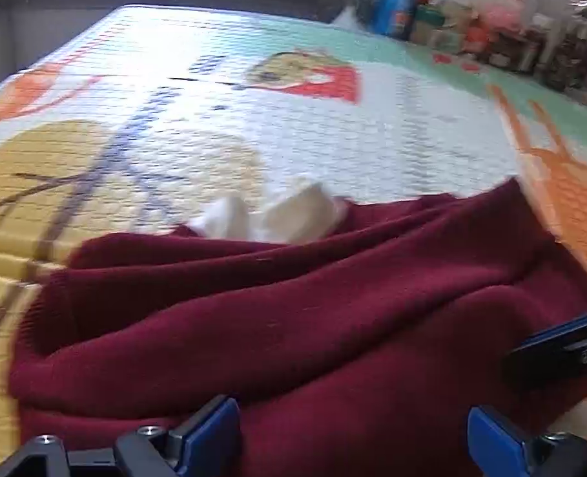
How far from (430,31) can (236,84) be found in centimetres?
38.9

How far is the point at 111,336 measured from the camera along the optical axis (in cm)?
16.3

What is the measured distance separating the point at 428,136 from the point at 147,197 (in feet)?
0.91

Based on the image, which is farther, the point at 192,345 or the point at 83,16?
the point at 83,16

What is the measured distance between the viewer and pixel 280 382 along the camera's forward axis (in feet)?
0.54

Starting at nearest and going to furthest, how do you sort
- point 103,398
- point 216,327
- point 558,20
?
point 103,398 < point 216,327 < point 558,20

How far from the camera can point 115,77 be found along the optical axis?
19.82 inches

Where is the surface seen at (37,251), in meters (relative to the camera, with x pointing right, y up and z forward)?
(-0.171, -0.004, 0.289)

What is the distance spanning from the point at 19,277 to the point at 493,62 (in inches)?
30.88

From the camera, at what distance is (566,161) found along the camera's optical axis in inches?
19.89

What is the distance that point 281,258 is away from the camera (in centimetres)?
20.9

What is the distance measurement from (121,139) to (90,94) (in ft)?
0.38

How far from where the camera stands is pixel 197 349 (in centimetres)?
16.7

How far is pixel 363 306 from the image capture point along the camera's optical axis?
19.0 cm

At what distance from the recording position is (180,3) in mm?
1459

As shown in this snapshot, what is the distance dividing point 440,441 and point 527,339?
2.13 inches

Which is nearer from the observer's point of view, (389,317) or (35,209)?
(389,317)

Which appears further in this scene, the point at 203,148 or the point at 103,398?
the point at 203,148

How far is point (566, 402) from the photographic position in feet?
0.61

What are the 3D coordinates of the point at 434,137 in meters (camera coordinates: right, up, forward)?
(0.138, 0.103, 0.461)

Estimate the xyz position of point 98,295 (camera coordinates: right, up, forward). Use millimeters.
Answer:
(-77, -20, 178)

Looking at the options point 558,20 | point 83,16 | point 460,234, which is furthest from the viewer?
point 83,16
